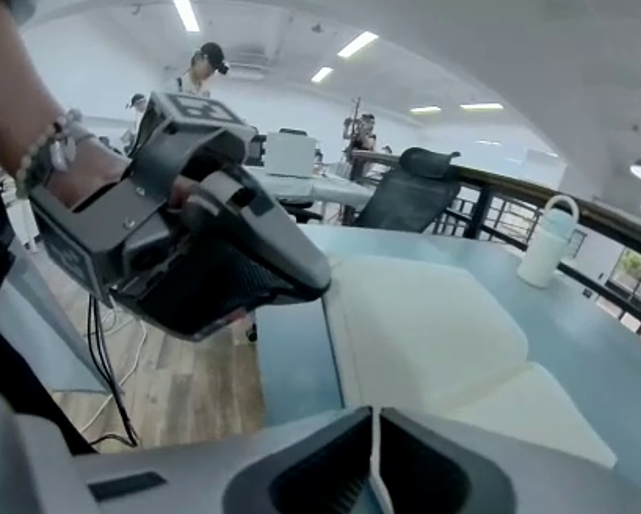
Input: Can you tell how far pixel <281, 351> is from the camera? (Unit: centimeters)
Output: About 20.2 cm.
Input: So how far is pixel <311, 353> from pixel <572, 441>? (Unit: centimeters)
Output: About 24.6 cm.
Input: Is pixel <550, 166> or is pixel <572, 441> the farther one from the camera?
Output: Pixel <550, 166>.
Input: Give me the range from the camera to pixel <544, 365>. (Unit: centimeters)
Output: About 17.7 cm.
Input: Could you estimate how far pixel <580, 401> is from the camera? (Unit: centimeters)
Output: About 12.1 cm.
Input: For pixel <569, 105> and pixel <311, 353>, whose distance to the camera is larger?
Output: Pixel <569, 105>.
